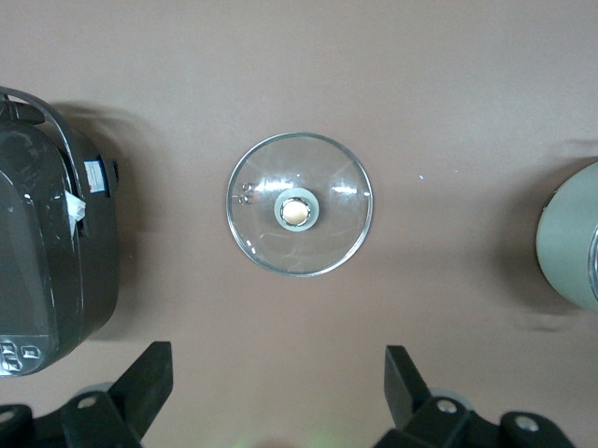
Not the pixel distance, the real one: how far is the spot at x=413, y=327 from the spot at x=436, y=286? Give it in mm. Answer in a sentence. The 3D distance between the spot at x=413, y=327 and the spot at x=436, y=286 comes to 84 mm.
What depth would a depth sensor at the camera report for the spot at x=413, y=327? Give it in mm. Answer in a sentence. The distance between the lens and the spot at x=413, y=327 is 633 mm.
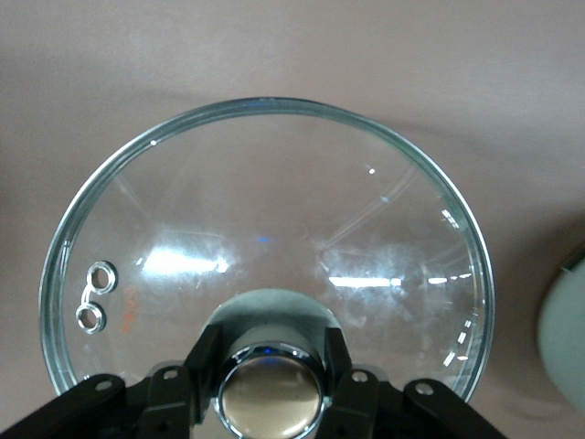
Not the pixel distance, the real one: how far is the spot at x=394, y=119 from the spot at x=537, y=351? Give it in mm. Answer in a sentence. The 3D distance between the spot at x=394, y=119 and the spot at x=537, y=351 comes to 322 mm.
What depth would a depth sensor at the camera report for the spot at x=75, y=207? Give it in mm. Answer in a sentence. The distance between the lens and the spot at x=75, y=207 is 183 mm.
